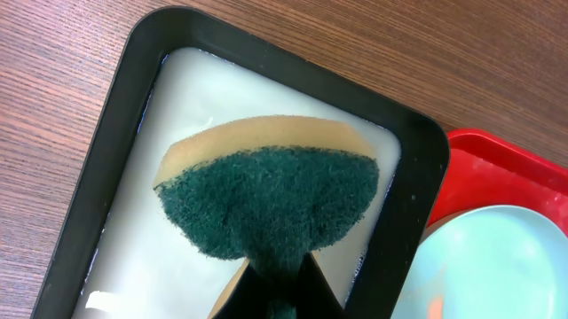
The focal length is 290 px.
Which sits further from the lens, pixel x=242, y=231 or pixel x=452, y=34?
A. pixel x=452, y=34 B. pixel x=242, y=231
A. pixel x=452, y=34
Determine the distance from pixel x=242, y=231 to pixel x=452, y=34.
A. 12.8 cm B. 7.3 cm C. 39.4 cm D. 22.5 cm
D. 22.5 cm
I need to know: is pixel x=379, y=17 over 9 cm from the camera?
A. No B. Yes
B. Yes
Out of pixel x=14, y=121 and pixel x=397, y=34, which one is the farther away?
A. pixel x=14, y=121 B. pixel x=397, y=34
B. pixel x=397, y=34
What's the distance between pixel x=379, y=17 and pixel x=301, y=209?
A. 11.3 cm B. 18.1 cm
B. 18.1 cm
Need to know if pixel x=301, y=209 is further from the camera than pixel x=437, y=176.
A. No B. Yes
A. No
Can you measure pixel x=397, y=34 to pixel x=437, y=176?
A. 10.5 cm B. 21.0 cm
A. 10.5 cm
